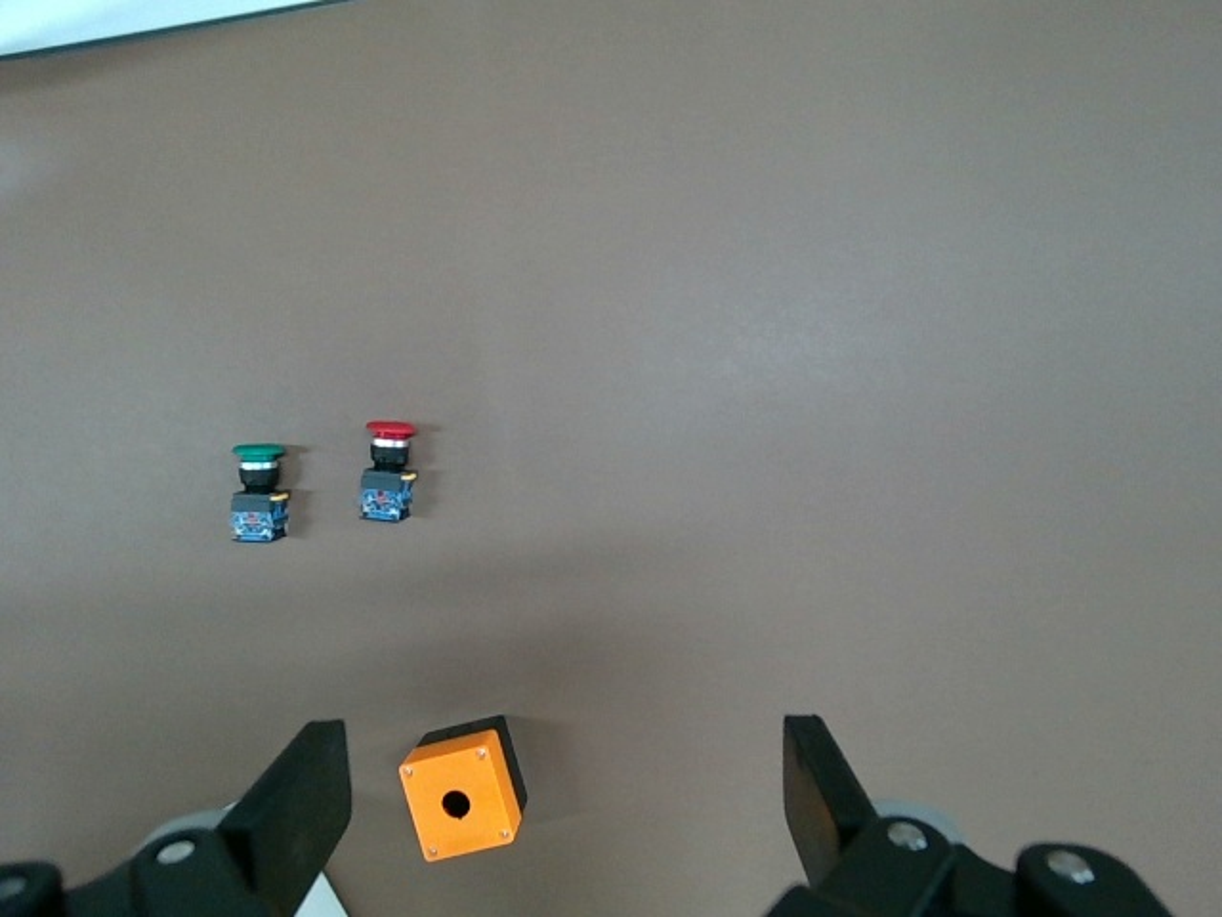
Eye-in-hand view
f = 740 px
**What's the grasp width for the orange box? Answer in a sentence.**
I'd put it at 89 millimeters.

